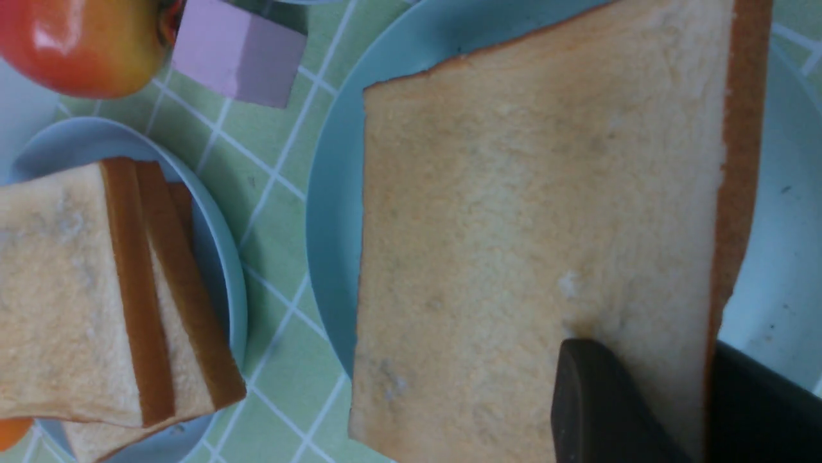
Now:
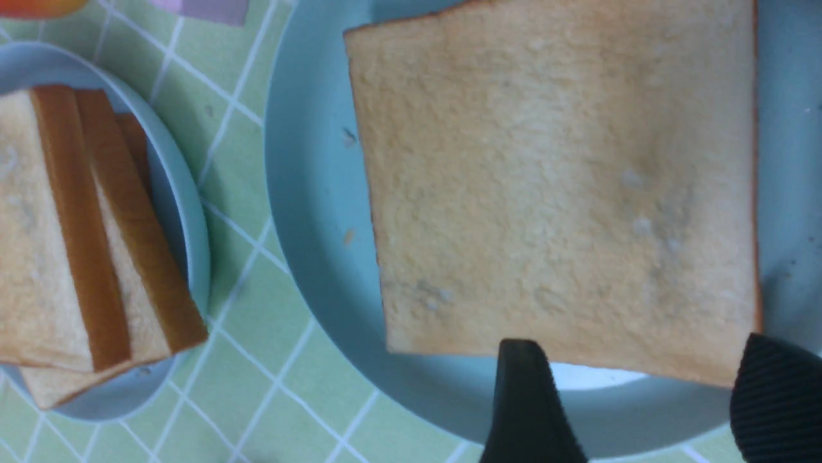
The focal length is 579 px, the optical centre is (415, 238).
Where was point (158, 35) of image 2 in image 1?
[207, 113]
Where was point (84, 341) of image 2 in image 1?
[135, 397]
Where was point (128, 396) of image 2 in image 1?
[163, 450]
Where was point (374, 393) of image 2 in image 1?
hidden
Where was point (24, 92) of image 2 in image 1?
[95, 164]
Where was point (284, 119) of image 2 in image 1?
[324, 191]
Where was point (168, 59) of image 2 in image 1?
[215, 135]
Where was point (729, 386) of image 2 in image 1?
on the gripper
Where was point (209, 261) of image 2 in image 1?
[248, 320]
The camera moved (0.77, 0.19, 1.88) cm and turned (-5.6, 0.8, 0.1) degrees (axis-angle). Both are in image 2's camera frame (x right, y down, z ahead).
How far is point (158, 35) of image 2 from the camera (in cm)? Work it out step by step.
Same point in image 1: (207, 113)
Lens distortion: small
With the camera's turn undone = (207, 113) rotated by (5.6, -0.8, -0.1) degrees = (192, 52)
Shift in x = 192 - 158 = 34 px
Pixels from centre = 192 - 415 = -223 px
Depth = (focal length · move right - pixels from centre · move ahead) / shift = (579 · 0.77 - (-223) · 1.88) / 34 = (445.83 - (-419.24)) / 34 = 865.07 / 34 = 25.4 cm
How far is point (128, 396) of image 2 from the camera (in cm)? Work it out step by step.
Same point in image 1: (163, 450)
Lens distortion: small
With the camera's turn undone = (163, 450) rotated by (5.6, -0.8, -0.1) degrees = (161, 389)
Shift in x = 161 - 128 = 33 px
Pixels from centre = 161 - 415 = -254 px
Depth = (focal length · move right - pixels from centre · move ahead) / shift = (579 · 0.77 - (-254) · 1.88) / 33 = (445.83 - (-477.52)) / 33 = 923.35 / 33 = 28.0 cm
